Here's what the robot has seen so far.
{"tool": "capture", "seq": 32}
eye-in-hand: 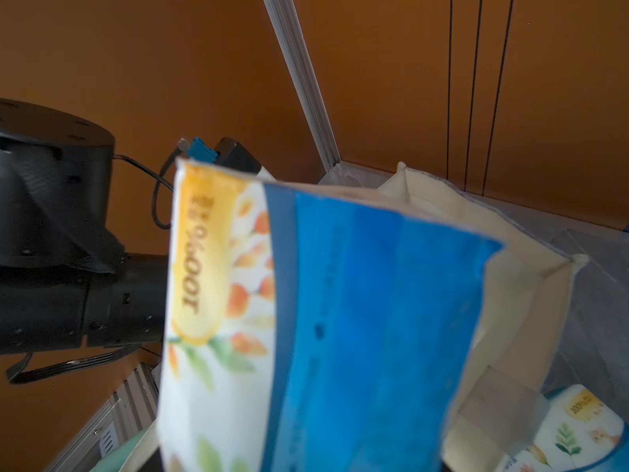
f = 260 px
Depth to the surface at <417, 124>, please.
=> Around 58.1 cm
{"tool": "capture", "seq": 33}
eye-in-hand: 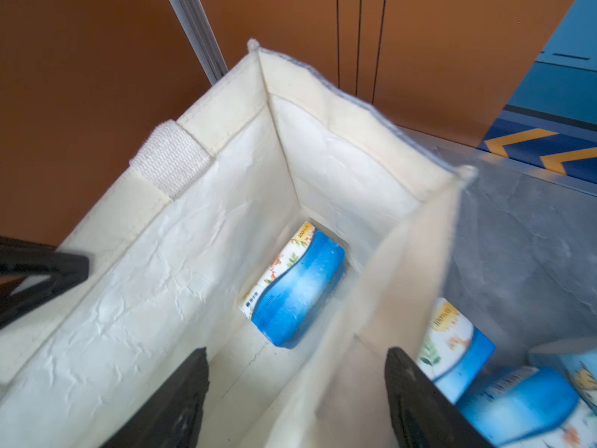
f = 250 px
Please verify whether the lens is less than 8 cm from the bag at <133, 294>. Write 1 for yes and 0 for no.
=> 0
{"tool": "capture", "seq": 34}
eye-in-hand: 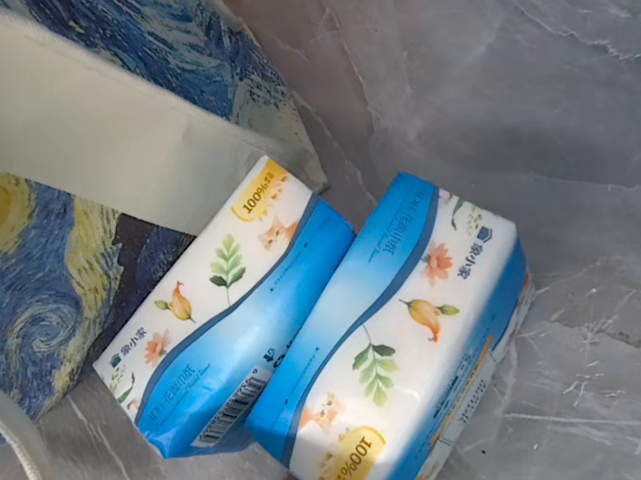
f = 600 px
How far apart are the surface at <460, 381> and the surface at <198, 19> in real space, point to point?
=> Around 25.1 cm
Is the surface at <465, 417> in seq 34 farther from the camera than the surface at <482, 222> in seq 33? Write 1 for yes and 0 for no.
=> 0
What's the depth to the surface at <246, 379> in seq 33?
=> Around 35.5 cm
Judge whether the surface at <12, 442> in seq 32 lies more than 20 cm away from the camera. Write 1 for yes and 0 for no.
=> 1
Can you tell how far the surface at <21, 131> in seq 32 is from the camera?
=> Around 10.4 cm
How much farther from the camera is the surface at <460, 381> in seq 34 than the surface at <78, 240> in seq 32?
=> 12.4 cm
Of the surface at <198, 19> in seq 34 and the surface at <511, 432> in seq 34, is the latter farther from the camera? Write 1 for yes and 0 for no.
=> 0
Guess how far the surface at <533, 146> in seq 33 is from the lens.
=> Around 40.5 cm
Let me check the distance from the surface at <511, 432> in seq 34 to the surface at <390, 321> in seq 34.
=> Around 10.3 cm
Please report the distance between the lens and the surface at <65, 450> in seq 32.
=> Around 53.4 cm
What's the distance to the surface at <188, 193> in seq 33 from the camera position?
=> Around 18.7 cm
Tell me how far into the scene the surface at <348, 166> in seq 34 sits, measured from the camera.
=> Around 39.6 cm
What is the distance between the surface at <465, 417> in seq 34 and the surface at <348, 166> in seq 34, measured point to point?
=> Around 17.5 cm
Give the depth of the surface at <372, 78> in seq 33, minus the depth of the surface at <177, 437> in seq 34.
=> 18.6 cm
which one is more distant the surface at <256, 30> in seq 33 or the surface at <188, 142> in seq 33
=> The surface at <256, 30> in seq 33
